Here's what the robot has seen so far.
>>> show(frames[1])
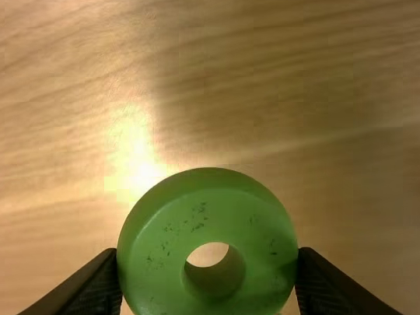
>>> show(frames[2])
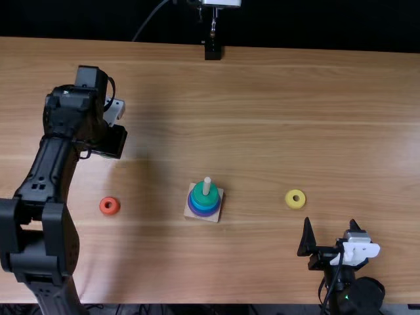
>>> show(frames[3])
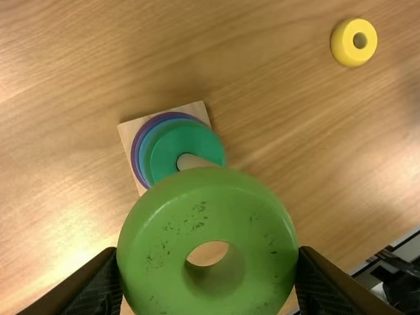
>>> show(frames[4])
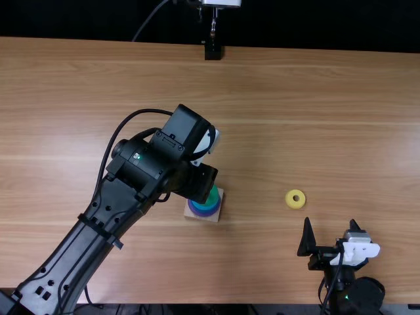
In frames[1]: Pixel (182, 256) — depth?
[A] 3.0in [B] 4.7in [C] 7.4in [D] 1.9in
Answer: [A] 3.0in
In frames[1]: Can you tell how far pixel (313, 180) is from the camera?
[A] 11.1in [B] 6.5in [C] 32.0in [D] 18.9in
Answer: [B] 6.5in
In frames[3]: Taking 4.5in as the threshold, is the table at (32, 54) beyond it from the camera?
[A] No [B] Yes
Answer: [B] Yes
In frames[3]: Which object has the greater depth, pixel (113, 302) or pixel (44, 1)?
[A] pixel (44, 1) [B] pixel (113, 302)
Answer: [A] pixel (44, 1)
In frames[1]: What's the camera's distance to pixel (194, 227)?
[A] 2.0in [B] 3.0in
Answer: [B] 3.0in
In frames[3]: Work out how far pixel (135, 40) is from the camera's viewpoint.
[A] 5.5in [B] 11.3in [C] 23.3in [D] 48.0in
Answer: [B] 11.3in
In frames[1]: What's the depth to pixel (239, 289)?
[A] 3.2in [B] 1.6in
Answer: [A] 3.2in
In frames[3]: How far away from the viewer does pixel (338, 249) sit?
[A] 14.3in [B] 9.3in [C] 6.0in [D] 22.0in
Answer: [A] 14.3in
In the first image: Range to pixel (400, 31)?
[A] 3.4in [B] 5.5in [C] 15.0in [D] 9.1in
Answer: [B] 5.5in
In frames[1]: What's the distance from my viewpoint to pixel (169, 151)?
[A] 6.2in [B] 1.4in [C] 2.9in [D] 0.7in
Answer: [A] 6.2in
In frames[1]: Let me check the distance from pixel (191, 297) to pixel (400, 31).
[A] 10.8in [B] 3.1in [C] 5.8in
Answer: [C] 5.8in
